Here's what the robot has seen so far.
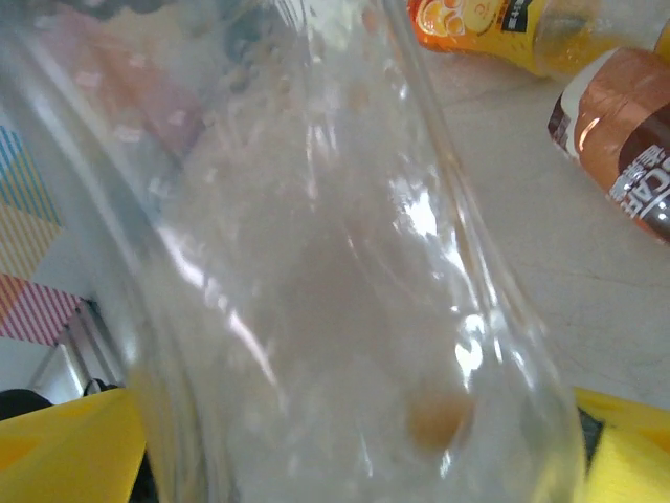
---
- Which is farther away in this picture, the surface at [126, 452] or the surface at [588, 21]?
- the surface at [588, 21]
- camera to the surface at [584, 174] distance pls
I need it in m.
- 0.246 m
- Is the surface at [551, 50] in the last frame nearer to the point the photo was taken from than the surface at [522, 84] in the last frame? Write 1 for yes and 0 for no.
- 1
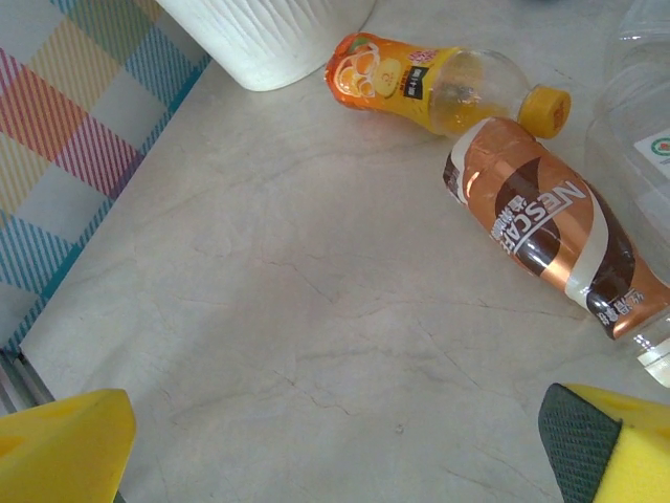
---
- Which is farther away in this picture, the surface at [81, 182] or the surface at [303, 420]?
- the surface at [81, 182]
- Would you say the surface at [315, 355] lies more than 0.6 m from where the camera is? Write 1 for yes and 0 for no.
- 0
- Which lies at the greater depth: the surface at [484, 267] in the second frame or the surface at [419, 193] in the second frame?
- the surface at [419, 193] in the second frame
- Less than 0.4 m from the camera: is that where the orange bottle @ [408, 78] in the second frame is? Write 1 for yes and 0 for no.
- 1
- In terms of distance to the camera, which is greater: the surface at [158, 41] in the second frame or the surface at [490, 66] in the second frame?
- the surface at [158, 41] in the second frame
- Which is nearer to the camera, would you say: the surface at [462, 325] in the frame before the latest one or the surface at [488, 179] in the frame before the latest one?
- the surface at [462, 325] in the frame before the latest one
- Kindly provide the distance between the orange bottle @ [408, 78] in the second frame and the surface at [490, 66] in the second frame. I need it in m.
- 0.057 m
